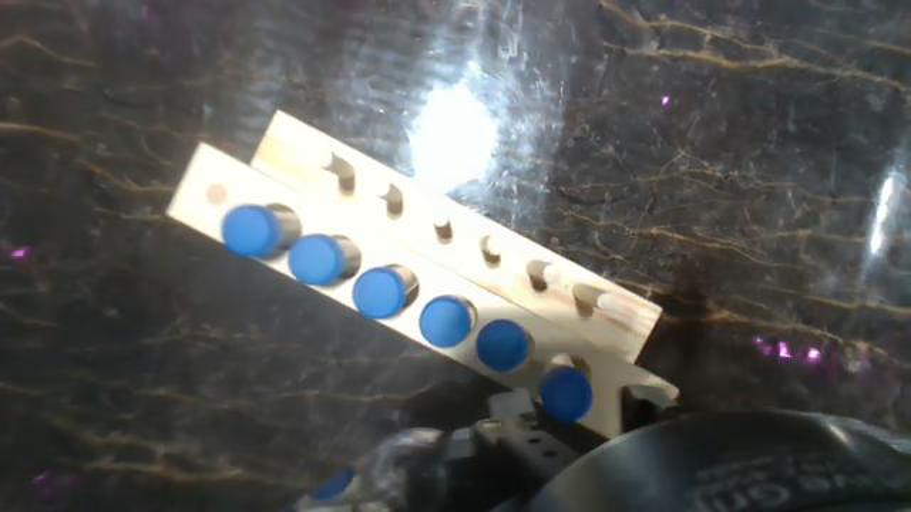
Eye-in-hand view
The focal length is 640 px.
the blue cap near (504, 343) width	0.021m
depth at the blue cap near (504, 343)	0.258m
